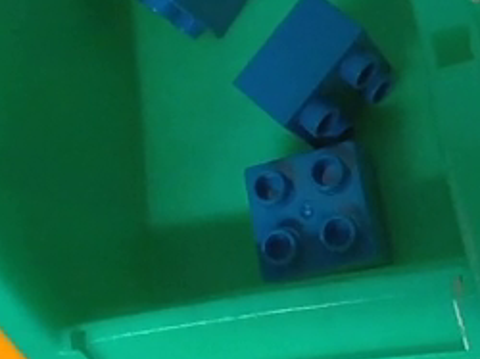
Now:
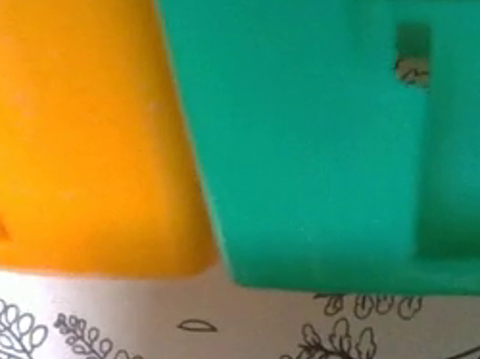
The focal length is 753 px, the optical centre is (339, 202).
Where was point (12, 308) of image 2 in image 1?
out of view
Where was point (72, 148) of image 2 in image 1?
out of view
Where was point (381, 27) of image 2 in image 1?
[63, 338]
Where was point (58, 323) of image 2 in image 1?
out of view
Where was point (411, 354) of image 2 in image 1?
out of view
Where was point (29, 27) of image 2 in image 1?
out of view
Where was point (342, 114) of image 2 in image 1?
out of view
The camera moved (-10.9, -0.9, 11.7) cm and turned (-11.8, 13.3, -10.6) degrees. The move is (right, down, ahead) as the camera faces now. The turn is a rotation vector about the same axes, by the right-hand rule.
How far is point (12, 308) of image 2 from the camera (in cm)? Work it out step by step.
In image 1: out of view, so can't triangulate
Depth ≈ 9.8 cm
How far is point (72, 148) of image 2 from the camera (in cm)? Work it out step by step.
In image 1: out of view, so can't triangulate
Depth ≈ 5.2 cm
